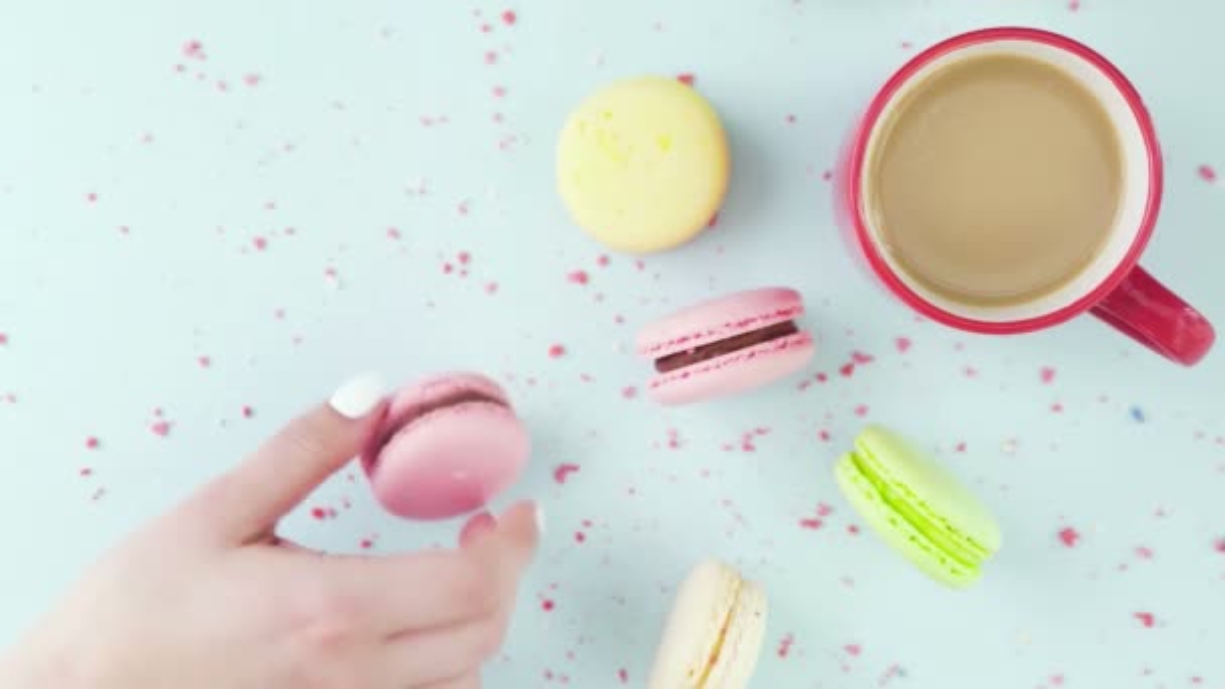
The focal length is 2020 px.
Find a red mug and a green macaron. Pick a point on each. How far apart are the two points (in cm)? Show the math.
Red mug: pixel (1121, 246), depth: about 52.8 cm
Green macaron: pixel (917, 506), depth: about 54.9 cm
Gap across the image: about 8.6 cm
Depth gap = 54.9 - 52.8 = 2.1 cm
Straight-line distance = sqrt(gap across the image^2 + depth gap^2) = sqrt(8.6^2 + 2.1^2) = 8.9 cm
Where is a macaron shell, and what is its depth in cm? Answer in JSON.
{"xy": [643, 164], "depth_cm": 55.8}
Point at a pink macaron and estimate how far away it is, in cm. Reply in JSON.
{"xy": [726, 345], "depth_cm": 54.7}
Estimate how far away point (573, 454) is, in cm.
58.4
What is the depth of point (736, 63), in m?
0.573
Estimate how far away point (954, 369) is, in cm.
57.7
